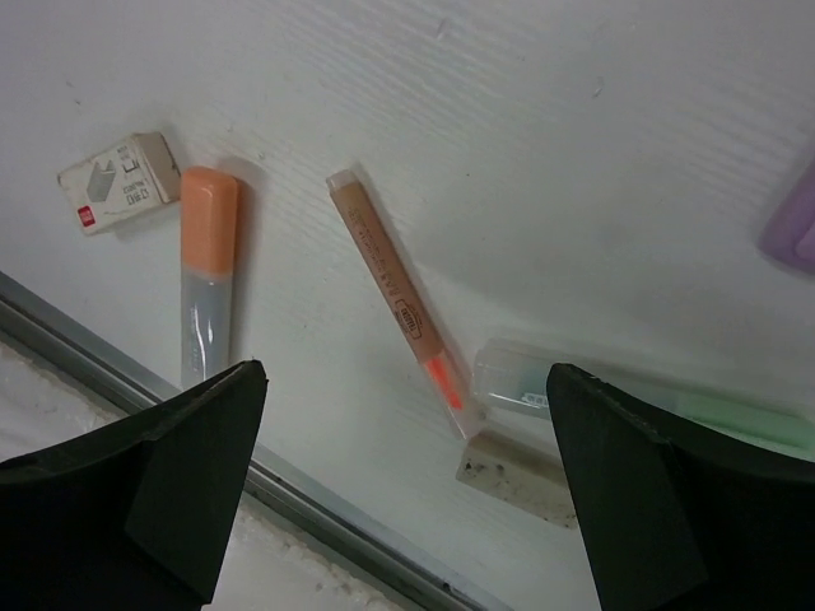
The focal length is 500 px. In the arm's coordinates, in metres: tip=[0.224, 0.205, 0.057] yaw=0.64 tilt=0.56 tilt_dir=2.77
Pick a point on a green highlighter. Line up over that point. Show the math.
Green highlighter: at (735, 415)
Going straight down, the gripper lands at: (450, 303)
Error right in the picture ≈ 0.103 m
Error up in the picture ≈ -0.026 m
Picture right, in the arm's axes = (cos(yaw), sin(yaw)) = (cos(0.64), sin(0.64)) = (0.802, 0.597)
Picture up, in the arm's axes = (-sin(yaw), cos(yaw)) = (-0.597, 0.802)
Move = error right * picture right + error up * picture up = 0.103 * (0.802, 0.597) + (-0.026) * (-0.597, 0.802) = (0.098, 0.041) m
New position = tip + move = (0.224, 0.205) + (0.098, 0.041) = (0.322, 0.246) m
Length of the move = sqrt(0.098^2 + 0.041^2) = 0.106 m
Lined up already (within 0.02 m)? 0.106 >= 0.02, so no
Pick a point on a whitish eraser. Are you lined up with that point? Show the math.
Whitish eraser: at (522, 474)
Going straight down, the gripper lands at: (450, 303)
Error right in the picture ≈ 0.034 m
Error up in the picture ≈ -0.068 m
Picture right, in the arm's axes = (cos(yaw), sin(yaw)) = (cos(0.64), sin(0.64)) = (0.802, 0.597)
Picture up, in the arm's axes = (-sin(yaw), cos(yaw)) = (-0.597, 0.802)
Move = error right * picture right + error up * picture up = 0.034 * (0.802, 0.597) + (-0.068) * (-0.597, 0.802) = (0.068, -0.034) m
New position = tip + move = (0.224, 0.205) + (0.068, -0.034) = (0.292, 0.171) m
Length of the move = sqrt(0.068^2 + (-0.034)^2) = 0.076 m
Lined up (within 0.02 m)? 0.076 >= 0.02, so no
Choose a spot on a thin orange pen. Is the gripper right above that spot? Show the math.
Thin orange pen: at (401, 306)
Going straight down, the gripper lands at: (450, 303)
Error right in the picture ≈ -0.018 m
Error up in the picture ≈ 0.000 m
Picture right, in the arm's axes = (cos(yaw), sin(yaw)) = (cos(0.64), sin(0.64)) = (0.802, 0.597)
Picture up, in the arm's axes = (-sin(yaw), cos(yaw)) = (-0.597, 0.802)
Move = error right * picture right + error up * picture up = -0.018 * (0.802, 0.597) + 0.000 * (-0.597, 0.802) = (-0.014, -0.011) m
New position = tip + move = (0.224, 0.205) + (-0.014, -0.011) = (0.210, 0.194) m
Length of the move = sqrt((-0.014)^2 + (-0.011)^2) = 0.018 m
Lined up (within 0.02 m)? 0.018 < 0.02, so yes
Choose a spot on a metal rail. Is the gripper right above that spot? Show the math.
Metal rail: at (318, 509)
Going straight down, the gripper lands at: (450, 303)
Error right in the picture ≈ -0.078 m
Error up in the picture ≈ -0.143 m
Picture right, in the arm's axes = (cos(yaw), sin(yaw)) = (cos(0.64), sin(0.64)) = (0.802, 0.597)
Picture up, in the arm's axes = (-sin(yaw), cos(yaw)) = (-0.597, 0.802)
Move = error right * picture right + error up * picture up = -0.078 * (0.802, 0.597) + (-0.143) * (-0.597, 0.802) = (0.023, -0.161) m
New position = tip + move = (0.224, 0.205) + (0.023, -0.161) = (0.247, 0.044) m
Length of the move = sqrt(0.023^2 + (-0.161)^2) = 0.163 m
Lined up (within 0.02 m)? 0.163 >= 0.02, so no
